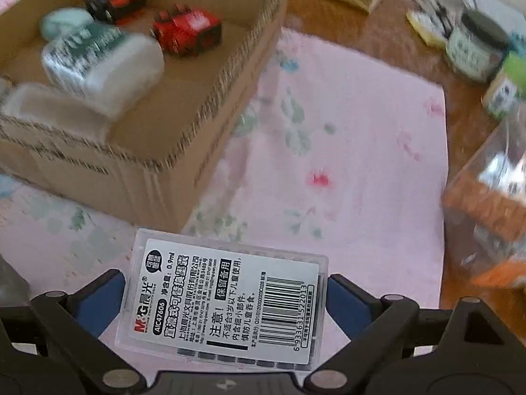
Considering only the image's vertical axis, to reach the white label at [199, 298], which way does the cardboard box at [152, 170] need to move?

Down

Say right or left: which way should the cardboard box at [152, 170] move to be centred horizontally in this photo?

Right

